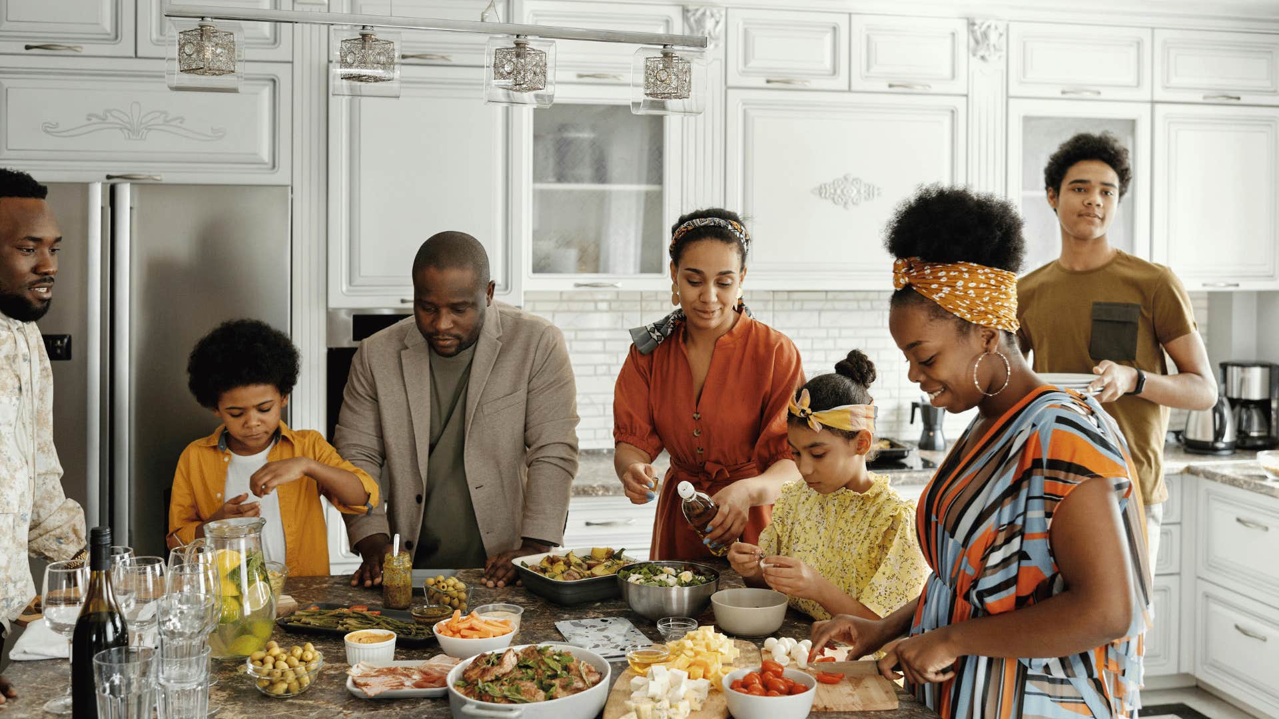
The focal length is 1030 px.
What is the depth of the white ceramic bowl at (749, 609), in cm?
178.6
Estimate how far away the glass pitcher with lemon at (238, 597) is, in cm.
166.1
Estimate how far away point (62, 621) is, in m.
1.574
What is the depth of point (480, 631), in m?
1.686
